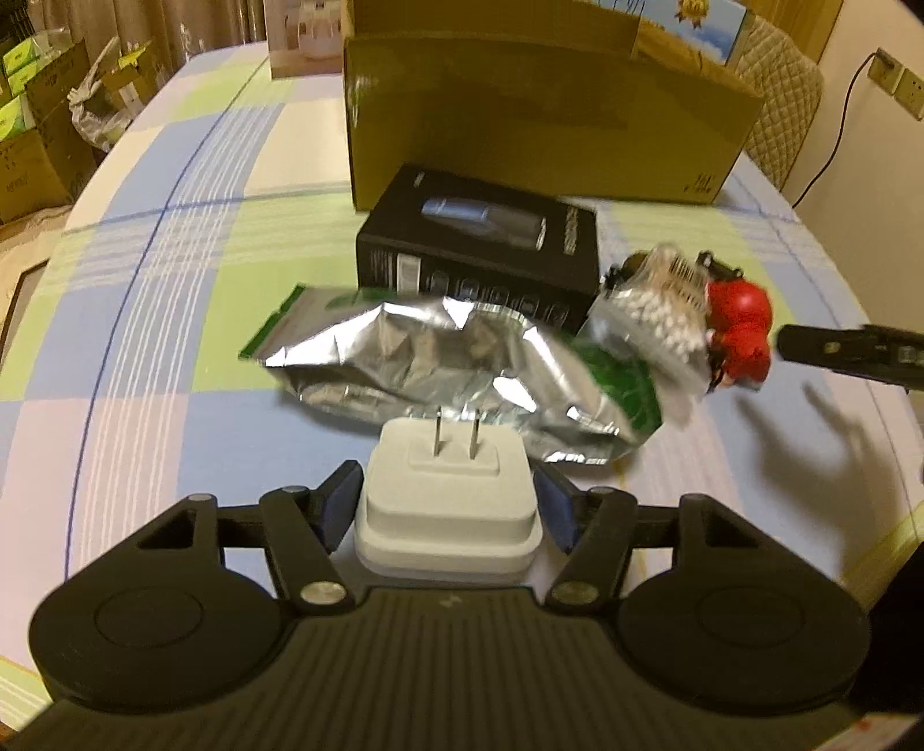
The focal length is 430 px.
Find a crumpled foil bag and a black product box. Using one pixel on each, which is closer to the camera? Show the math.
Crumpled foil bag: pixel (439, 364), depth: about 18.6 cm
Black product box: pixel (479, 242), depth: about 21.5 cm
Comparison: 18.6 < 21.5
Closer to the camera: crumpled foil bag
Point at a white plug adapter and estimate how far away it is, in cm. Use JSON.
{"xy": [444, 507], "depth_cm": 11.6}
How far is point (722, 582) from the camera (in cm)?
5.4
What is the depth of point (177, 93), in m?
0.396
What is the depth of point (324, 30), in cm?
36.5
